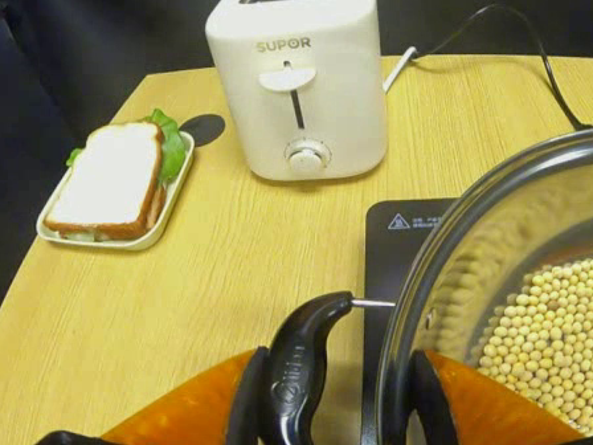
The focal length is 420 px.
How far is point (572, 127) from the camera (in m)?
0.379
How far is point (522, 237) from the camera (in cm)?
19.2
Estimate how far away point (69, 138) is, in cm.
57.5
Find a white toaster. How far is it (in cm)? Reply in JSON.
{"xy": [295, 25], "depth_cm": 23.7}
